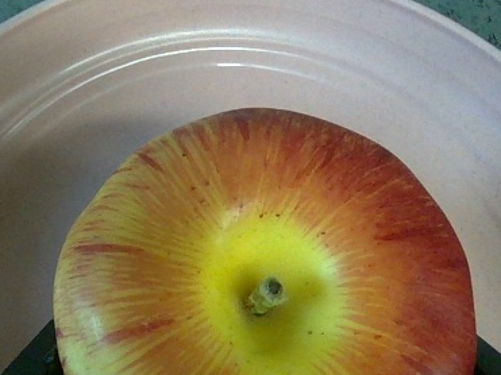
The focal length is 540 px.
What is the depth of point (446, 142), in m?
0.15
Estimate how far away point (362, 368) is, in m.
0.07
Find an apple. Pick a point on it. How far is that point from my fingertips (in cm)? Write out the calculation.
Where the fingertips would meet: at (238, 316), depth: about 10.2 cm
Apple: at (265, 302), depth: about 7.5 cm
Forward = object depth - fingertip depth = 7.5 - 10.2 = -2.7 cm
Right of the fingertips: about 0.1 cm
Down from the fingertips: about -0.8 cm
Straight-line distance = sqrt(forward^2 + right^2 + down^2) = sqrt((-2.7)^2 + 0.1^2 + (-0.8)^2) = 2.8 cm
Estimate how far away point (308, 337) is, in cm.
7.4
